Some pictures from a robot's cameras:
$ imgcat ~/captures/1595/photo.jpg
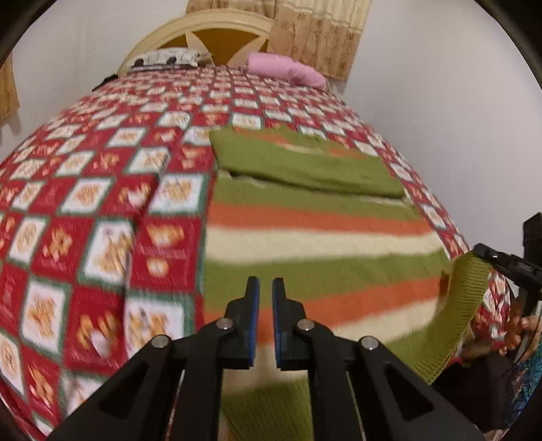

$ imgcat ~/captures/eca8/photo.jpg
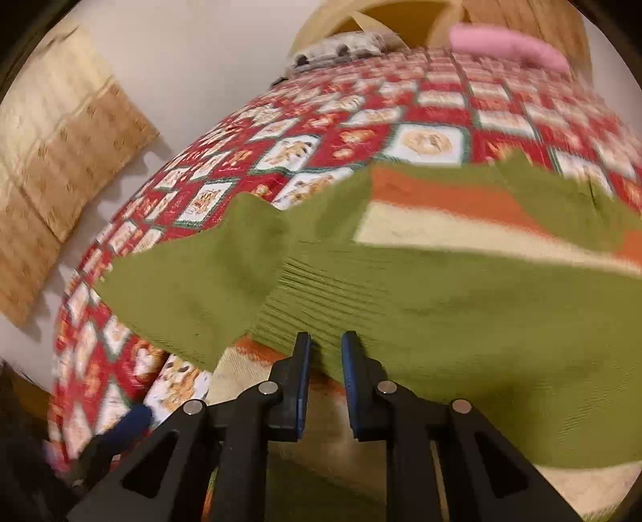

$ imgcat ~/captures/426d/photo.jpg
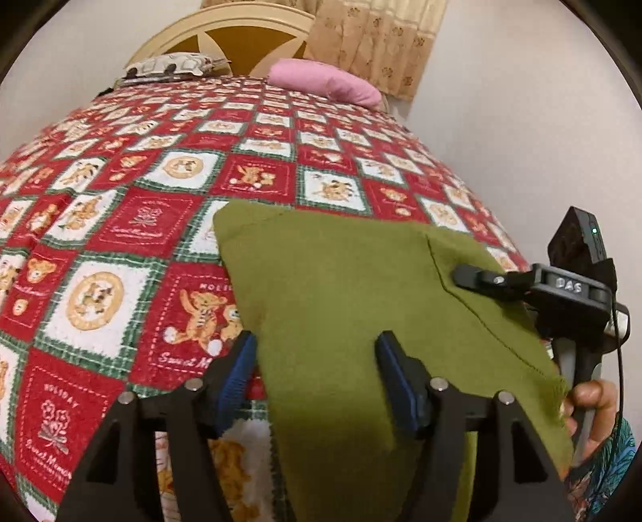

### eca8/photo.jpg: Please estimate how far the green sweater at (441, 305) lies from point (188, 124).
1916 millimetres

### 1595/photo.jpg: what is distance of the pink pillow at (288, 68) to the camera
1078 millimetres

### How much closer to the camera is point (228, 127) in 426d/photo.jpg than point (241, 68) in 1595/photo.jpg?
903 millimetres

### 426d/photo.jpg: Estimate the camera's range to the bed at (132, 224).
174 millimetres

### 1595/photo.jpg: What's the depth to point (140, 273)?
173 millimetres

